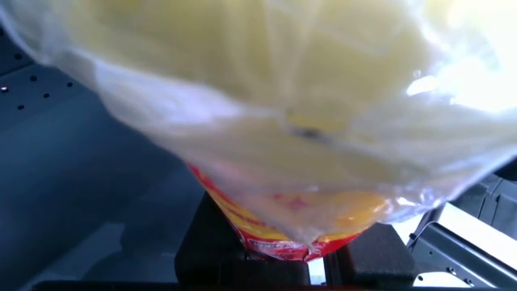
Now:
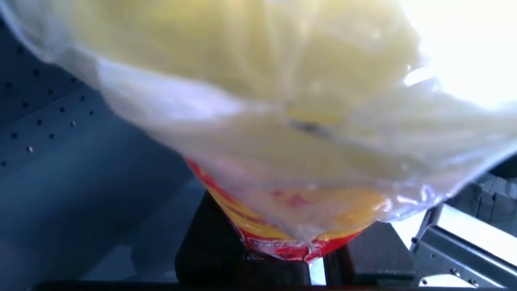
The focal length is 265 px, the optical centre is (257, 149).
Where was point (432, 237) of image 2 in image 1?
[431, 234]
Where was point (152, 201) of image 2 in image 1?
[147, 176]
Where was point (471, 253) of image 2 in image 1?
[469, 253]
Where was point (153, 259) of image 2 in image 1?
[145, 236]
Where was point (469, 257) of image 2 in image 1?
[467, 257]
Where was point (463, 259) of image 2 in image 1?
[460, 258]
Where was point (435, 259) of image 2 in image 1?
[433, 256]
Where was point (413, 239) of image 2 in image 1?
[411, 235]
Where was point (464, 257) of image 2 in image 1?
[461, 256]
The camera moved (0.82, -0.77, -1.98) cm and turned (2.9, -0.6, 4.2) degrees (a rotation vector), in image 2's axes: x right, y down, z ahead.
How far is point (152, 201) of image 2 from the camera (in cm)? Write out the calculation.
Same point in image 1: (147, 176)
Lens distortion: small
Corrected for the turn = (147, 176) rotated by (-2.9, 0.6, -4.2) degrees = (152, 197)
Disparity in y = 197 - 201 = -4 px, too small to triangulate
Estimated depth ≈ 28.4 cm
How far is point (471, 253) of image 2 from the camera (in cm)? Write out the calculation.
Same point in image 1: (469, 253)
Lens distortion: small
Corrected for the turn = (469, 253) rotated by (-2.9, 0.6, -4.2) degrees = (486, 253)
Disparity in x = 486 - 471 = 15 px
Pixels from centre = 486 - 257 = 229 px
Depth = (focal length * move right - pixels from centre * move ahead) / disparity = (265 * 0.82 - 229 * (-1.98)) / 15 = (217.3 - (-453.42)) / 15 = 670.72 / 15 = 44.7 cm
